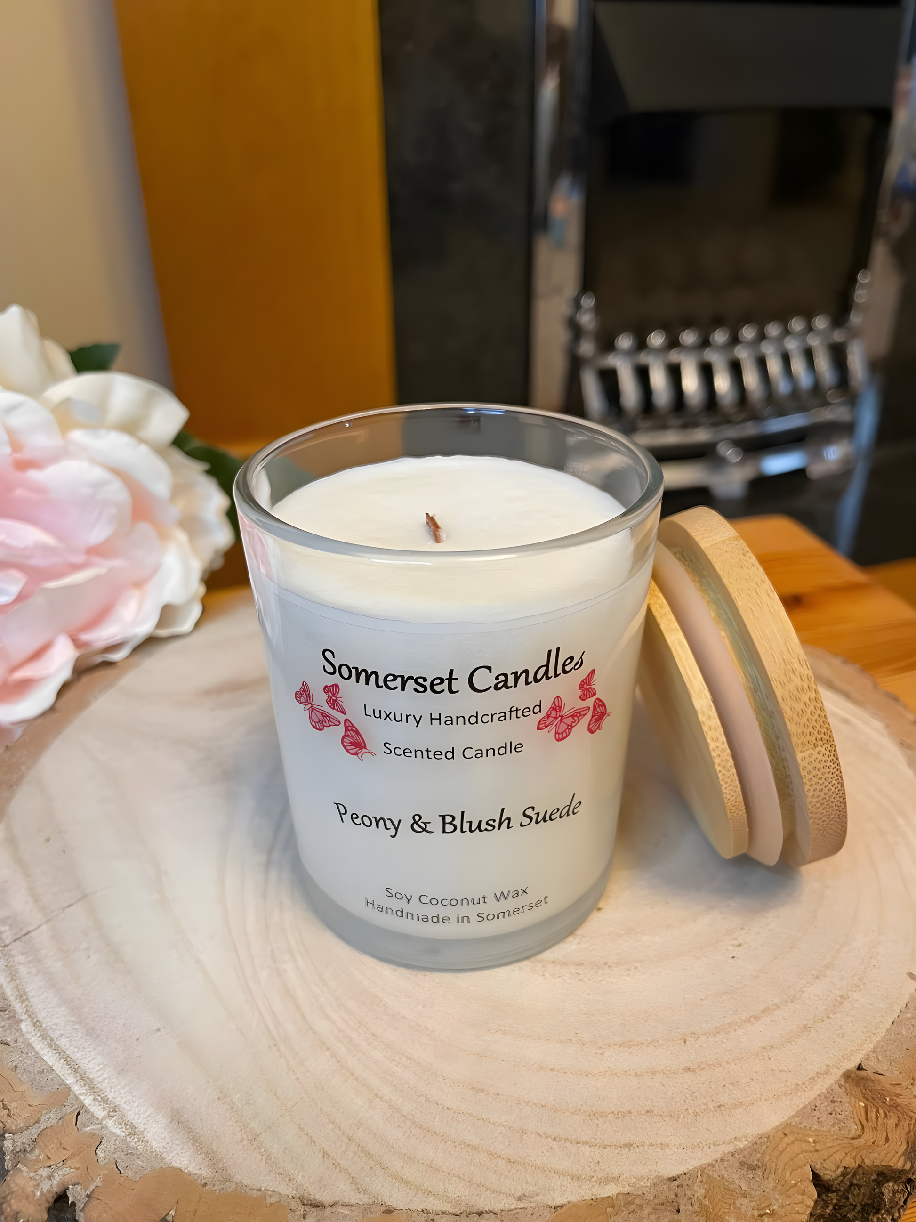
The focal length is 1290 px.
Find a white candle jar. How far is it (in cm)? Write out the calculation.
Pixel: (451, 687)
Edges: (451, 408), (456, 966)
Apparent size = sqrt((456 - 451)^2 + (966 - 408)^2) = 558 px
Real size: about 10.7 cm
Depth = focal length * real size / apparent size = 1290 * 10.7 / 558 = 24.7 cm
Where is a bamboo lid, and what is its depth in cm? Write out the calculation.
Pixel: (738, 699)
Edges: (677, 516), (791, 863)
Apparent size = sqrt((791 - 677)^2 + (863 - 516)^2) = 365 px
Real size: about 7.7 cm
Depth = focal length * real size / apparent size = 1290 * 7.7 / 365 = 27.2 cm
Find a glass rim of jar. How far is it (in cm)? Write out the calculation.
Pixel: (457, 555)
Edges: (237, 496), (662, 485)
Apparent size = sqrt((662 - 237)^2 + (496 - 485)^2) = 425 px
Real size: about 8.0 cm
Depth = focal length * real size / apparent size = 1290 * 8.0 / 425 = 24.3 cm
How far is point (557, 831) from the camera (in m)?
0.26
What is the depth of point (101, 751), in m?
0.32
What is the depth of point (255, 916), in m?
0.28
